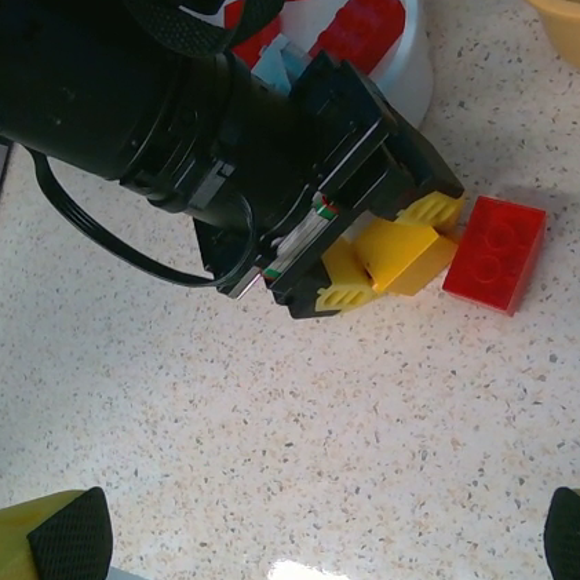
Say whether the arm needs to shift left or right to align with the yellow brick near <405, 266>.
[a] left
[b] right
b

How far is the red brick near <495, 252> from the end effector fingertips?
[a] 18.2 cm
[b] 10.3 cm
a

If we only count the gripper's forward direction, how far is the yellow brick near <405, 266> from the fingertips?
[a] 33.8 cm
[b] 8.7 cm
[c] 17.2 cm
c

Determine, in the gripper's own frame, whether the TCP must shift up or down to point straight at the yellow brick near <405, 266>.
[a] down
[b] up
a

